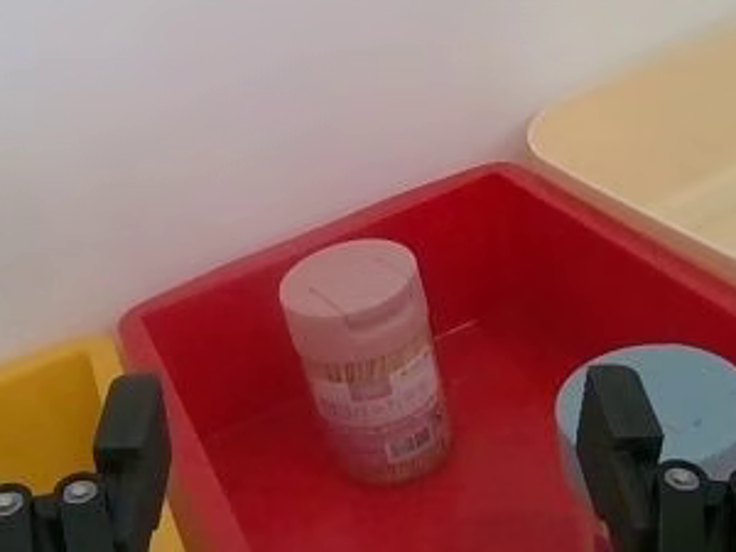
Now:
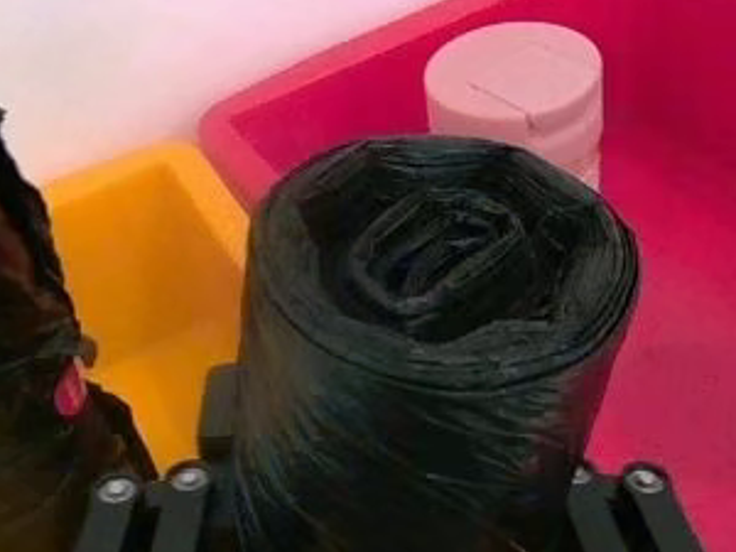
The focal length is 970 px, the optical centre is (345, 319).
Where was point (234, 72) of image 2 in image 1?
[150, 280]
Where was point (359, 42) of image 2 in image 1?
[259, 256]
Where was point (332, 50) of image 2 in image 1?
[236, 262]
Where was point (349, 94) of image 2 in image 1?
[245, 297]
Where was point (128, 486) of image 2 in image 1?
on the gripper
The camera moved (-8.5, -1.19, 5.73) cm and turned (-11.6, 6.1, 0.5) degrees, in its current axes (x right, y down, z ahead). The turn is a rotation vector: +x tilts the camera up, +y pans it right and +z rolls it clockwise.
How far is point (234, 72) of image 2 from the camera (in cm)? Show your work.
Match in image 1: (150, 280)
Lens distortion: small
Corrected for the turn = (150, 280) rotated by (11.6, -6.1, -0.5) degrees = (31, 77)
Parallax in x = 31 - 234 = -203 px
Pixels from centre = 31 - 345 = -314 px
Depth = (focal length * move right - pixels from centre * move ahead) / parallax = (970 * (-8.5) - (-314) * 5.73) / (-203) = (-8245 - (-1799.22)) / (-203) = -6445.78 / (-203) = 31.8 cm
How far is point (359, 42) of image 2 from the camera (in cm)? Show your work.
Match in image 1: (259, 256)
Lens distortion: small
Corrected for the turn = (259, 256) rotated by (11.6, -6.1, -0.5) degrees = (147, 52)
Parallax in x = 147 - 359 = -212 px
Pixels from centre = 147 - 345 = -198 px
Depth = (focal length * move right - pixels from centre * move ahead) / parallax = (970 * (-8.5) - (-198) * 5.73) / (-212) = (-8245 - (-1134.54)) / (-212) = -7110.46 / (-212) = 33.5 cm
